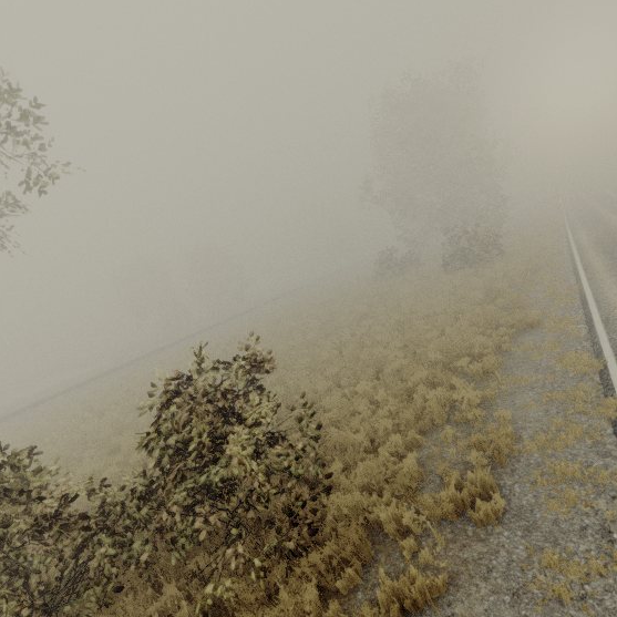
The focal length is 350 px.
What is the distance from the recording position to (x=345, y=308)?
2715 cm

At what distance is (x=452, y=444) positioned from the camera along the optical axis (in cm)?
728

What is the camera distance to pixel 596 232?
22.2 metres

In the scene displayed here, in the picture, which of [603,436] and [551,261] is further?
[551,261]

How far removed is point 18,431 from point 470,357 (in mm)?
27886

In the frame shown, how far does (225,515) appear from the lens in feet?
21.2

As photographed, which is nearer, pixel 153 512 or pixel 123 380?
pixel 153 512

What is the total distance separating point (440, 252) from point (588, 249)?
2278 centimetres

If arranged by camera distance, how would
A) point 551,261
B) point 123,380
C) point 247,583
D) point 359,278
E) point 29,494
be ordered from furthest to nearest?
point 359,278
point 123,380
point 551,261
point 247,583
point 29,494

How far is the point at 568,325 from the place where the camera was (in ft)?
34.7

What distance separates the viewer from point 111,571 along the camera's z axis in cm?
554

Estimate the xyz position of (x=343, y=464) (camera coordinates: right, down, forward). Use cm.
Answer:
(83, 362, 810)

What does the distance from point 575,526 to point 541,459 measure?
4.84 ft

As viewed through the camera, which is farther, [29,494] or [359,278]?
[359,278]

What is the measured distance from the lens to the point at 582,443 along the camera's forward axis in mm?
6075

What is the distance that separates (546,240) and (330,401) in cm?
2385

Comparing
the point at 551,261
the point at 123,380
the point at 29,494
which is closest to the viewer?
the point at 29,494

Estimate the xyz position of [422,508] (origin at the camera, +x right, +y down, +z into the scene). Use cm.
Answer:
(184, 323, 559)

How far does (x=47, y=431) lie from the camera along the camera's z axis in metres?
20.8
